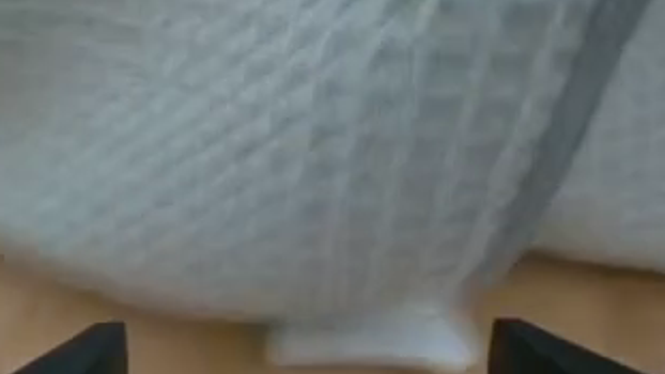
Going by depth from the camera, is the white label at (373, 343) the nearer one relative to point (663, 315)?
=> Yes
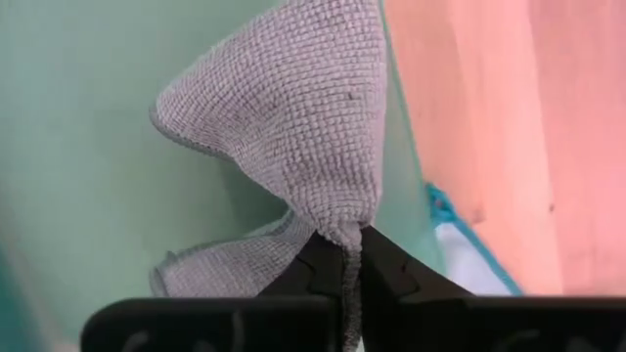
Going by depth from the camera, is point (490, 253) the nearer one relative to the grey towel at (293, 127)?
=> No
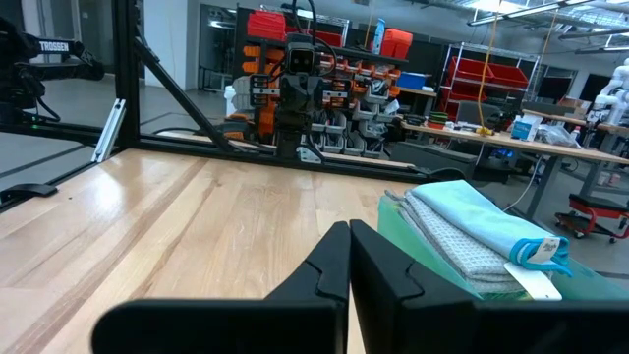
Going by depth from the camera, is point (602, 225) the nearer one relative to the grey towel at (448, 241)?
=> No
